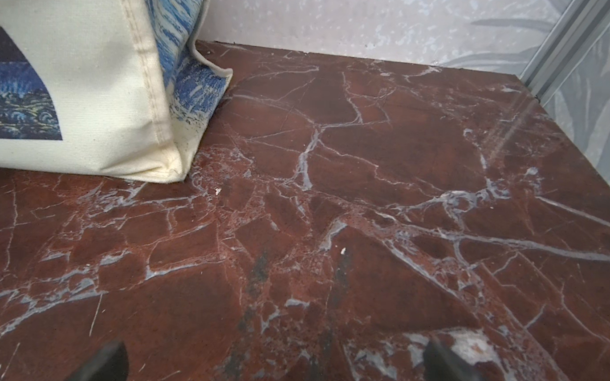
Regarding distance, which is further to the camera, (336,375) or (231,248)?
(231,248)

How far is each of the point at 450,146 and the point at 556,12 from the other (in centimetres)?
25.1

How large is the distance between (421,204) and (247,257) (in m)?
0.145

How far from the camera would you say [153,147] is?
198mm

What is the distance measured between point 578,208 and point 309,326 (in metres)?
0.252

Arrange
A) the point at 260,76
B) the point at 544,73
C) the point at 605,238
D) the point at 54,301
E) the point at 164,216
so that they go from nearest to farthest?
the point at 54,301 → the point at 164,216 → the point at 605,238 → the point at 260,76 → the point at 544,73

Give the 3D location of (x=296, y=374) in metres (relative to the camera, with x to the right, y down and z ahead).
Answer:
(-0.005, 0.091, 0.161)

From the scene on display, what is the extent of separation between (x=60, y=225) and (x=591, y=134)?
0.548 m

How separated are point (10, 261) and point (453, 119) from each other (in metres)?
0.395

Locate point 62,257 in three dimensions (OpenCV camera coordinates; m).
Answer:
(-0.155, 0.040, 0.176)

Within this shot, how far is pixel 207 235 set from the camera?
20.4 cm

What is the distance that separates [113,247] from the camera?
0.611 ft

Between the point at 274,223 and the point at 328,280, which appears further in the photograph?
the point at 274,223

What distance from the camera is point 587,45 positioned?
1.290 ft

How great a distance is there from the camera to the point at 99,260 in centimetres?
17.9

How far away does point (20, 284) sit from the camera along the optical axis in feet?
0.530

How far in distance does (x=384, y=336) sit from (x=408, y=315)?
0.071 ft

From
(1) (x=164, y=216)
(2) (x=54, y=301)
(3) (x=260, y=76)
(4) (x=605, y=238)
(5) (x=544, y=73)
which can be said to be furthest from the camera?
(5) (x=544, y=73)

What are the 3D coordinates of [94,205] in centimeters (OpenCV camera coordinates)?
(-15.4, 1.0, 20.3)

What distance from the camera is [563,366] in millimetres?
191

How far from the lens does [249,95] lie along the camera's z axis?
12.41 inches

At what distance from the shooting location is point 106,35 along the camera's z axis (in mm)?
141

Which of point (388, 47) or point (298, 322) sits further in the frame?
point (388, 47)
